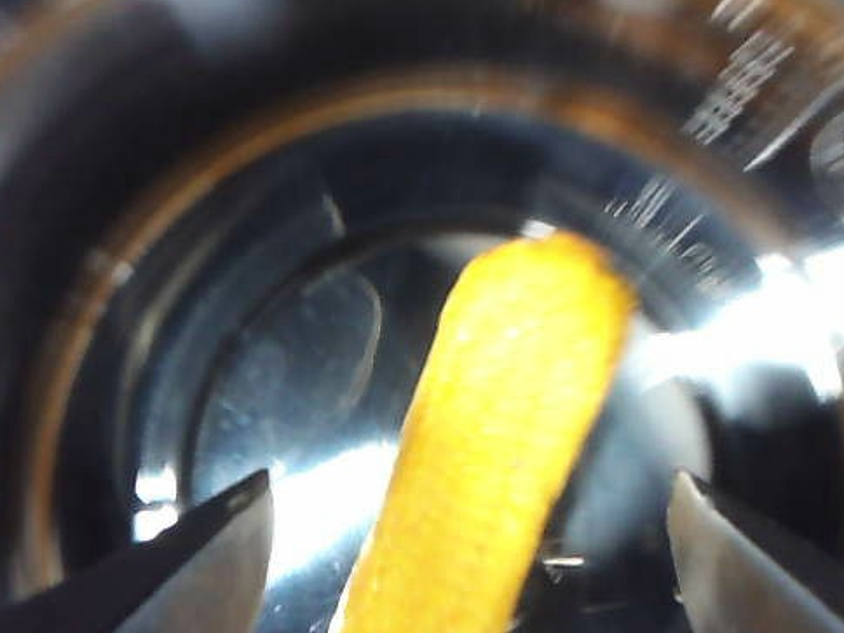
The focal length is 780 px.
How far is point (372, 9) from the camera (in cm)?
15.9
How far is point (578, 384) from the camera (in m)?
0.152
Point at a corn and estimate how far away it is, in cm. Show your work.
Position in the image: (524, 356)
Opposite edges: (392, 480), (541, 533)
Apparent size = √((541 − 392)² + (533 − 480)²) = 158 px
True size ≈ 3.0 cm
Distance from the camera = focal length × true size ÷ apparent size = 780 × 3.0 ÷ 158 = 14.8 cm
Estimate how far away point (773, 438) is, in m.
0.191
